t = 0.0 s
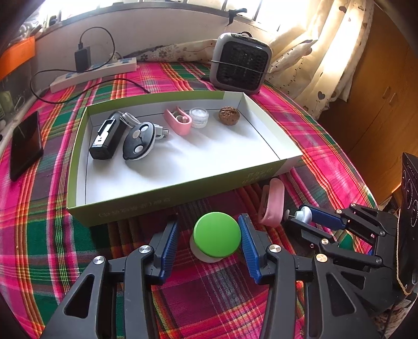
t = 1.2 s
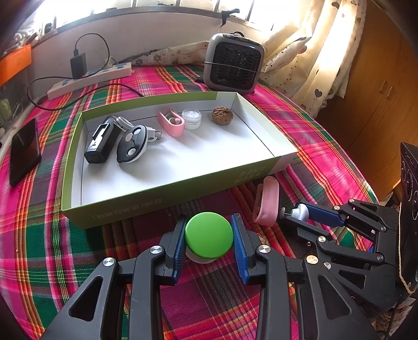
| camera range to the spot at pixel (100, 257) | 9.8 centimeters |
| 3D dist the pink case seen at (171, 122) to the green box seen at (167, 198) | 11.7 centimeters |
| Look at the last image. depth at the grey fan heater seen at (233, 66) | 26.2 centimeters |
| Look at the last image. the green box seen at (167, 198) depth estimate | 12.4 centimeters |
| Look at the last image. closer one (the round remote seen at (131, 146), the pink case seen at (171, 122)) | The round remote |
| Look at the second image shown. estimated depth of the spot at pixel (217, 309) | 9.3 centimeters |
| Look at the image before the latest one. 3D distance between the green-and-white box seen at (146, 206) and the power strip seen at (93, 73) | 39.4 centimeters |
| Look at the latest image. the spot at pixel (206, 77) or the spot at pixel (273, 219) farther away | The spot at pixel (206, 77) |
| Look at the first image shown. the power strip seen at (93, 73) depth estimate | 25.9 centimeters |
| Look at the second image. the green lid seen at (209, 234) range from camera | 10.0 centimeters |
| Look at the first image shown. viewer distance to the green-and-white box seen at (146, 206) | 11.7 centimeters |
